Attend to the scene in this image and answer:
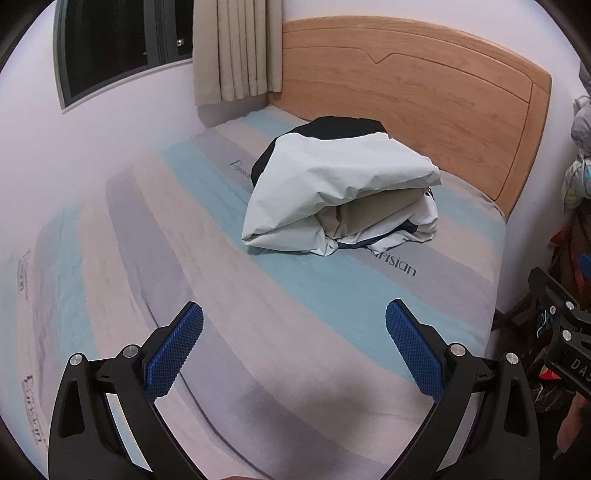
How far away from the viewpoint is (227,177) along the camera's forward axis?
2.131 ft

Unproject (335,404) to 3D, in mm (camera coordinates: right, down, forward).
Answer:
(56, 223, 253)

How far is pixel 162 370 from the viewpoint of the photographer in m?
0.065

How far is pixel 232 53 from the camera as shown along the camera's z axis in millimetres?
735

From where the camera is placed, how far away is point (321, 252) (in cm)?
44.1

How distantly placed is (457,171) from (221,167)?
2.646 ft

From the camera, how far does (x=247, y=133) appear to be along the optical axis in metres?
0.890

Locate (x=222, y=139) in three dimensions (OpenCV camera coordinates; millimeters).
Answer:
(-311, -445, 861)

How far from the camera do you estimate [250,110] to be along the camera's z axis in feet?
3.636

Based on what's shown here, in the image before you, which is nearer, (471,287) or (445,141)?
(471,287)

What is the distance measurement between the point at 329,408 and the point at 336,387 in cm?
3.4

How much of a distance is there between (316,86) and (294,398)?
1.109 m

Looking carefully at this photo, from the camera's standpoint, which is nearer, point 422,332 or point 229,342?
point 422,332

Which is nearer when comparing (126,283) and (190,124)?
(126,283)

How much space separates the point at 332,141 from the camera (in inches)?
16.88

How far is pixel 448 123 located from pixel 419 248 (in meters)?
0.489

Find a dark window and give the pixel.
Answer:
(122, 44)

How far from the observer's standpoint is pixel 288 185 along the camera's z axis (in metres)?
0.364

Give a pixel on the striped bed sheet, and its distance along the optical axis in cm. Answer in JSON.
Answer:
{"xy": [295, 314], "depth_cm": 36.0}

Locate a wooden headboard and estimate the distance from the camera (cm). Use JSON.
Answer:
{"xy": [424, 92], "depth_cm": 54.9}
